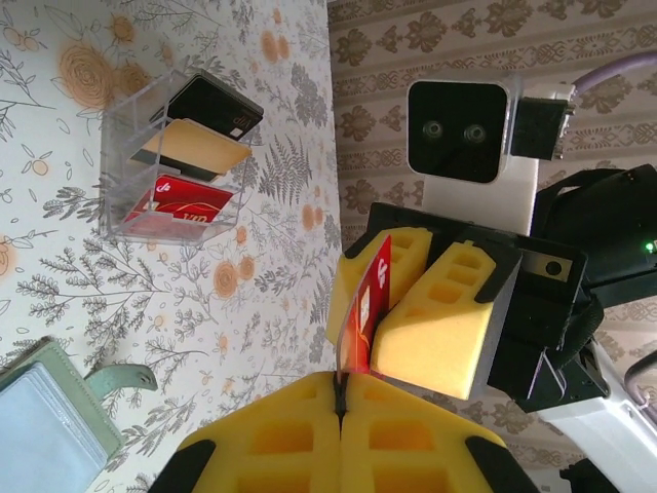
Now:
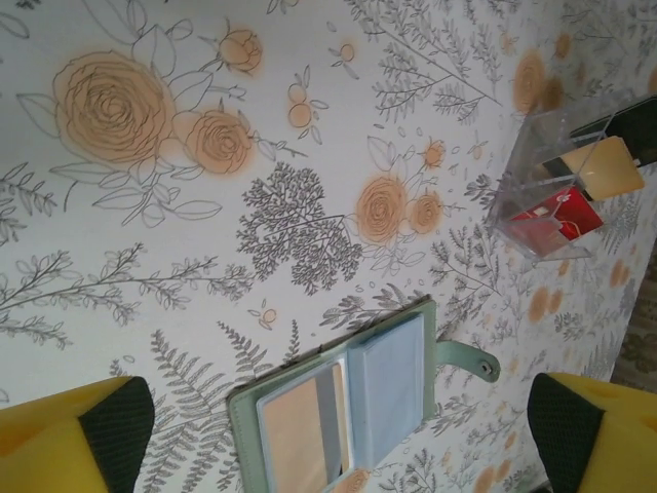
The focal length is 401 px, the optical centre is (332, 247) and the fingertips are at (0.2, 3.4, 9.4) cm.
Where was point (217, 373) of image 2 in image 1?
out of view
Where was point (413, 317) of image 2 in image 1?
[22, 373]
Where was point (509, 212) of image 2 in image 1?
[119, 215]
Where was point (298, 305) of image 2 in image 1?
out of view
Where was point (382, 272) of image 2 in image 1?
out of view
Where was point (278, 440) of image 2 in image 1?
out of view
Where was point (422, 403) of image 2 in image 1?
[97, 443]
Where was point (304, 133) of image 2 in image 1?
out of view
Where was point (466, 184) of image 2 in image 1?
[41, 205]
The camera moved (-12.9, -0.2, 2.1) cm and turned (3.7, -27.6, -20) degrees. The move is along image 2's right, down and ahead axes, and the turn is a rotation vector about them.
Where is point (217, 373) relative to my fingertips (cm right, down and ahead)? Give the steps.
Same point in image 1: out of view, so can't triangulate
Depth ~ 19.8 cm
Right of the camera = (x - centre x) * depth / focal length = (217 - 332) * 19.8 / 401 = -5.7 cm
Down from the camera = (y - centre y) * depth / focal length = (373 - 247) * 19.8 / 401 = 6.2 cm
Offset = (right, down, depth) - fingertips = (-5.7, 6.2, 19.8) - (0.2, 3.4, 9.4) = (-5.9, 2.8, 10.4) cm
Would the fingertips close on that exact spot? no
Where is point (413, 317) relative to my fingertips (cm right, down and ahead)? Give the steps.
Same point in image 1: (22, 373)
Lens distortion: small
With the camera's turn undone = (22, 373) rotated by (-3.7, 27.6, 20) degrees = (234, 310)
Parallax in x = 234 - 413 = -179 px
Pixels from centre = 234 - 332 = -98 px
Depth = (focal length * move right - pixels from centre * move ahead) / parallax = (401 * (-12.9) - (-98) * 2.1) / (-179) = (-5172.9 - (-205.8)) / (-179) = -4967.1 / (-179) = 27.7 cm
Right of the camera = (x - centre x) * depth / focal length = (413 - 332) * 27.7 / 401 = 5.6 cm
Down from the camera = (y - centre y) * depth / focal length = (317 - 247) * 27.7 / 401 = 4.8 cm
Offset = (right, down, depth) - fingertips = (5.6, 4.8, 27.7) - (0.2, 3.4, 9.4) = (5.4, 1.4, 18.3) cm
Would the fingertips close on that exact spot? no
